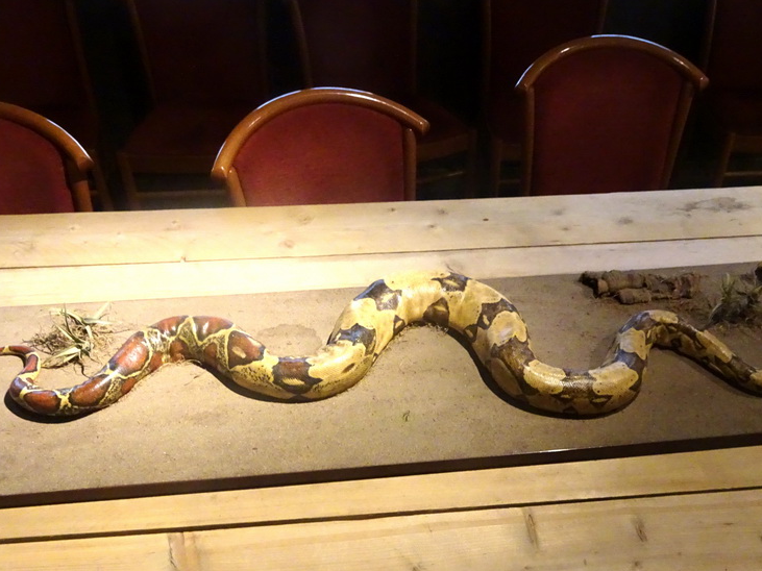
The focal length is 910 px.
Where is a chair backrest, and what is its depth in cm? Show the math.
Position in the image: (321, 149)
Edges: (214, 165), (423, 132)
Size in pixels = √((423 − 214)² + (165 − 132)²) = 212 px
Real size ≈ 44.2 cm
Depth = focal length × real size ÷ size in pixels = 910 × 44.2 ÷ 212 = 189.7 cm
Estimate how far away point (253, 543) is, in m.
1.237
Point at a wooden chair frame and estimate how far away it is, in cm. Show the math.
Position in the image: (312, 99)
Edges: (222, 146), (424, 119)
Size in pixels = √((424 − 222)² + (146 − 119)²) = 204 px
Real size ≈ 41.5 cm
Depth = focal length × real size ÷ size in pixels = 910 × 41.5 ÷ 204 = 185.1 cm
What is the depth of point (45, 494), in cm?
127.1
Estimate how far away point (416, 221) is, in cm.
178.8
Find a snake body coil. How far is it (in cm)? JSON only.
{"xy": [384, 323], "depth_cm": 149.6}
